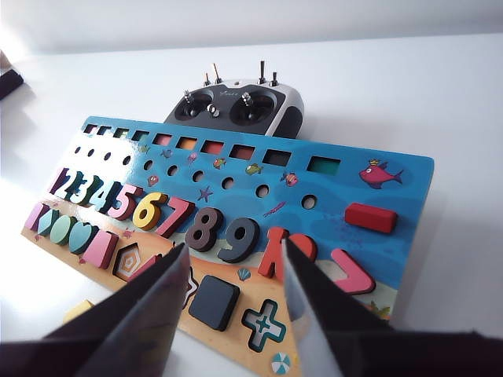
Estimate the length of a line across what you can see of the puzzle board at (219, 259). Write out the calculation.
True size ~ 19.0 cm
Edge pixels: (208, 344), (236, 132)
Apparent size = sqrt((236 - 208)**2 + (344 - 132)**2) = 214 px
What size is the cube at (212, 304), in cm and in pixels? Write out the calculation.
True size ~ 3.5 cm
Edge pixels: (205, 324), (223, 280)
Apparent size = sqrt((223 - 205)**2 + (324 - 280)**2) = 48 px
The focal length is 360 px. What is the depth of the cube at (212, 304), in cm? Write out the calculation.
Distance = focal length * true size / apparent size = 360 * 3.5 / 48 = 26.2 cm
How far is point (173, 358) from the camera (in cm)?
28.1
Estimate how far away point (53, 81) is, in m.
0.770
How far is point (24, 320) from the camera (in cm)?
35.5
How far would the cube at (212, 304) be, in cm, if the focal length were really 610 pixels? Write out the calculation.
Distance = focal length * true size / apparent size = 610 * 3.5 / 48 = 44.5 cm
